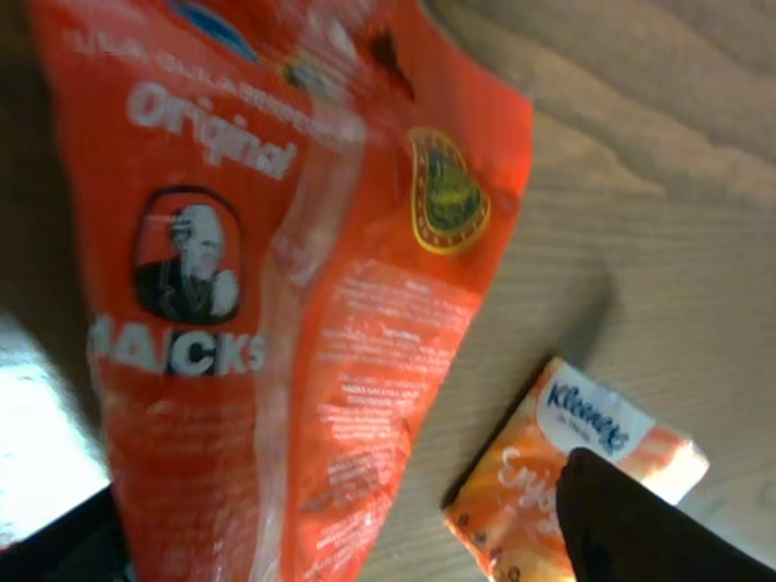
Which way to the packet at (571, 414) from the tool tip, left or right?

right

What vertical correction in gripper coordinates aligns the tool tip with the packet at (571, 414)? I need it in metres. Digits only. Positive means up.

-0.043

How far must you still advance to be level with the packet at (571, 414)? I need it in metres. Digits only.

0.071

